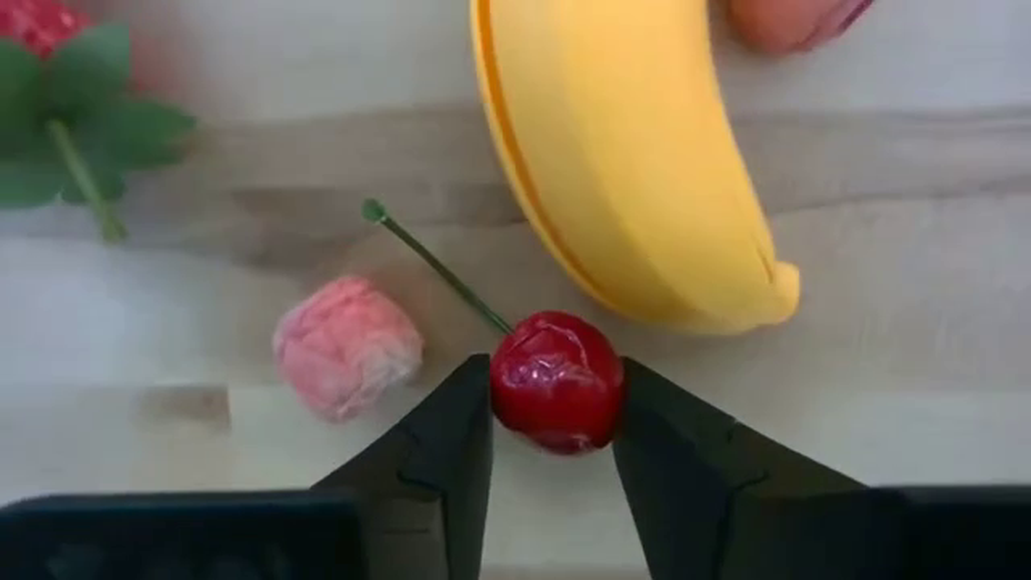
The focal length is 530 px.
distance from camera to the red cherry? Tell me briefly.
8.9 cm.
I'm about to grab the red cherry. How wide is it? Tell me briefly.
It's about 2.3 cm across.
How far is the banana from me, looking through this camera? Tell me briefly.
About 7.0 cm.
